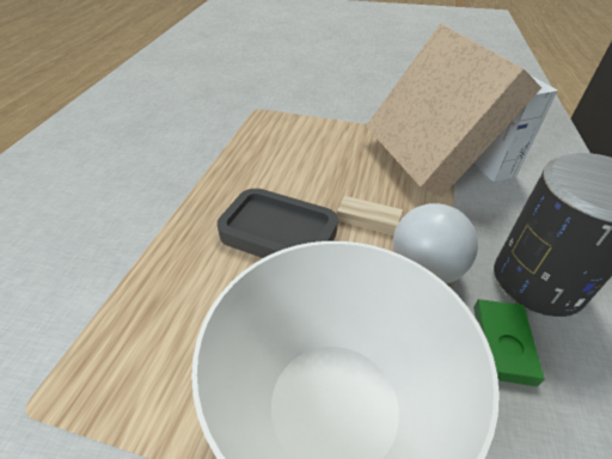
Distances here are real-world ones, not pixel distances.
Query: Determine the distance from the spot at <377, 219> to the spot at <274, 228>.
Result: 0.098 metres.
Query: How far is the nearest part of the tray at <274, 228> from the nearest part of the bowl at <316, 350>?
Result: 0.062 metres.
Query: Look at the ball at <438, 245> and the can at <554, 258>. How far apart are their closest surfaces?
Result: 0.024 metres.
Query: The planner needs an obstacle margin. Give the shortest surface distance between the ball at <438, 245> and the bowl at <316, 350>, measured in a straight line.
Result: 0.048 metres.
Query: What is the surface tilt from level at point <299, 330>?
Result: 60 deg.
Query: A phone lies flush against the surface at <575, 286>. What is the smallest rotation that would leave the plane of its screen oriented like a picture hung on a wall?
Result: 0 deg.
